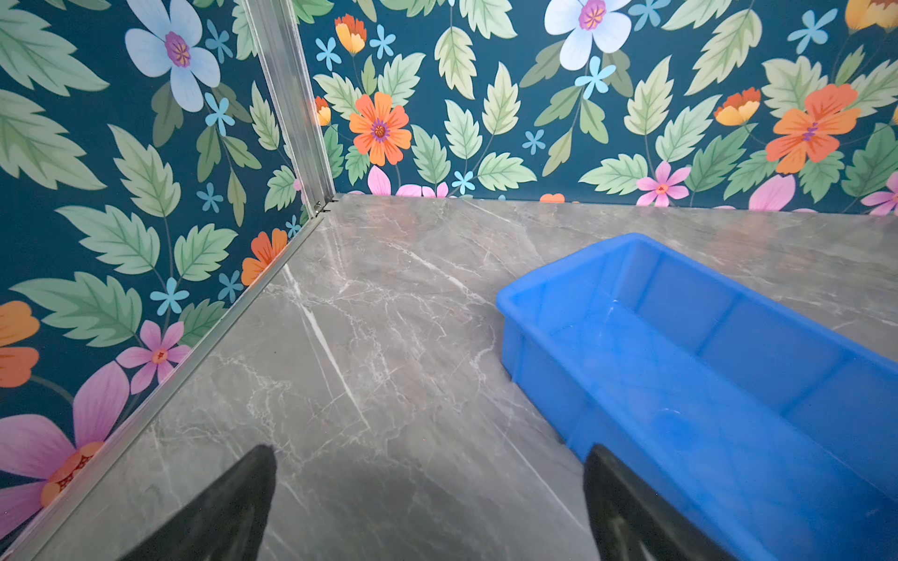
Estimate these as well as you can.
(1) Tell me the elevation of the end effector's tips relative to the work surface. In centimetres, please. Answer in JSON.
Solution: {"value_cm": 9.5}
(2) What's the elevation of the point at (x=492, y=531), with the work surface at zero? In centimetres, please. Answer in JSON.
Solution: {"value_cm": 0.0}
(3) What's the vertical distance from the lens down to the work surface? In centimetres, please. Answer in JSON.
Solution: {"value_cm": 19.3}
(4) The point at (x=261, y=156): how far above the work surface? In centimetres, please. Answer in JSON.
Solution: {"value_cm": 8.6}
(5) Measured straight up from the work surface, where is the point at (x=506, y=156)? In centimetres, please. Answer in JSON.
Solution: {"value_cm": 4.8}
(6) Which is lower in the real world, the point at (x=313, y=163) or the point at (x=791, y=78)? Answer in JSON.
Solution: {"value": "point at (x=313, y=163)"}
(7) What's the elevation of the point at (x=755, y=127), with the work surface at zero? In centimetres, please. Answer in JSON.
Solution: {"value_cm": 7.6}
